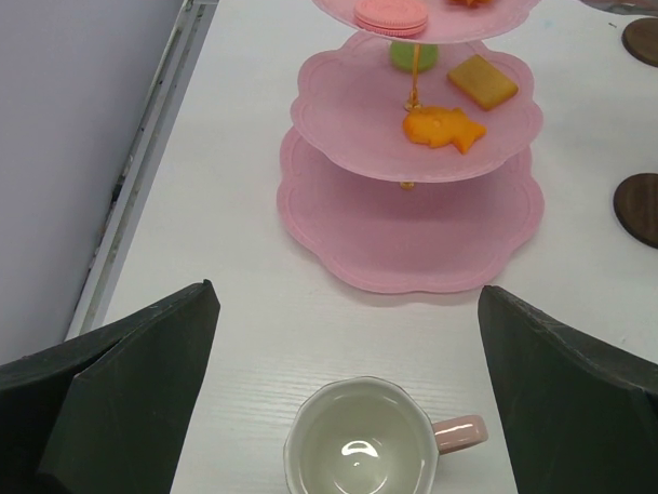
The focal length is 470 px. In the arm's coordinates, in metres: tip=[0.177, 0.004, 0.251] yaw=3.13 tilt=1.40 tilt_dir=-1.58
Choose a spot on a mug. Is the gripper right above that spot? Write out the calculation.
Mug: pixel (365, 444)
Spot straight below the gripper: (357, 386)
Gap right in the image ≈ 0.005 m
Gap up in the image ≈ -0.028 m
Image right, in the arm's axes = (cos(yaw), sin(yaw)) = (cos(3.13), sin(3.13)) = (-1.000, 0.012)
Image up, in the arm's axes = (-sin(yaw), cos(yaw)) = (-0.012, -1.000)
Move = gap right * image right + gap up * image up = 0.005 * (-1.000, 0.012) + (-0.028) * (-0.012, -1.000) = (-0.005, 0.028) m
New position = tip + move = (0.177, 0.004) + (-0.005, 0.028) = (0.172, 0.032) m
Length of the move = sqrt((-0.005)^2 + 0.028^2) = 0.028 m
Lined up (within 0.02 m)? 0.028 >= 0.02, so no
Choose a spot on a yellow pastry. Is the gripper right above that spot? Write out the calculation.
Yellow pastry: pixel (435, 125)
Spot straight below the gripper: (357, 386)
Gap right in the image ≈ 0.057 m
Gap up in the image ≈ 0.192 m
Image right, in the arm's axes = (cos(yaw), sin(yaw)) = (cos(3.13), sin(3.13)) = (-1.000, 0.012)
Image up, in the arm's axes = (-sin(yaw), cos(yaw)) = (-0.012, -1.000)
Move = gap right * image right + gap up * image up = 0.057 * (-1.000, 0.012) + 0.192 * (-0.012, -1.000) = (-0.059, -0.191) m
New position = tip + move = (0.177, 0.004) + (-0.059, -0.191) = (0.118, -0.187) m
Length of the move = sqrt((-0.059)^2 + (-0.191)^2) = 0.200 m
Lined up (within 0.02 m)? 0.200 >= 0.02, so no
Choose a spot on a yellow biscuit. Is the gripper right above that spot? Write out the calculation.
Yellow biscuit: pixel (477, 77)
Spot straight below the gripper: (357, 386)
Gap right in the image ≈ 0.097 m
Gap up in the image ≈ 0.255 m
Image right, in the arm's axes = (cos(yaw), sin(yaw)) = (cos(3.13), sin(3.13)) = (-1.000, 0.012)
Image up, in the arm's axes = (-sin(yaw), cos(yaw)) = (-0.012, -1.000)
Move = gap right * image right + gap up * image up = 0.097 * (-1.000, 0.012) + 0.255 * (-0.012, -1.000) = (-0.100, -0.254) m
New position = tip + move = (0.177, 0.004) + (-0.100, -0.254) = (0.077, -0.250) m
Length of the move = sqrt((-0.100)^2 + (-0.254)^2) = 0.273 m
Lined up (within 0.02 m)? 0.273 >= 0.02, so no
